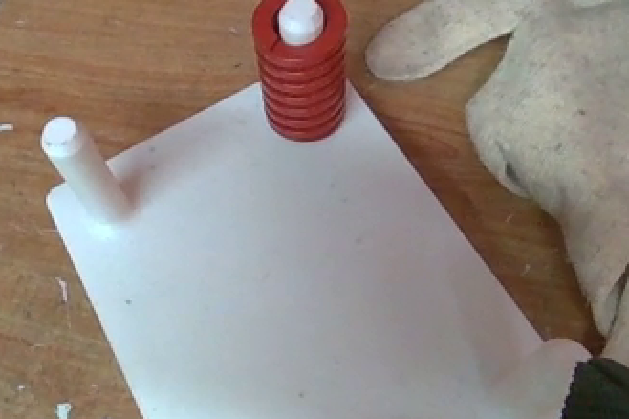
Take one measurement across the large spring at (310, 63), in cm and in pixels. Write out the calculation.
True size ≈ 2.7 cm
Edge pixels: (259, 63), (345, 63)
Size in pixels = 345 - 259 = 86 px
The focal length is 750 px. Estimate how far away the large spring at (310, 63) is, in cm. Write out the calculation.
Depth = focal length × true size / size in pixels = 750 × 2.7 / 86 = 23.5 cm
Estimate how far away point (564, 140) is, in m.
0.240
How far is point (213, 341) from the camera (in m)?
0.240
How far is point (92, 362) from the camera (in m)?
0.257
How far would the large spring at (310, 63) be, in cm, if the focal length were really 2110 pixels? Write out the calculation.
Depth = focal length × true size / size in pixels = 2110 × 2.7 / 86 = 66.2 cm
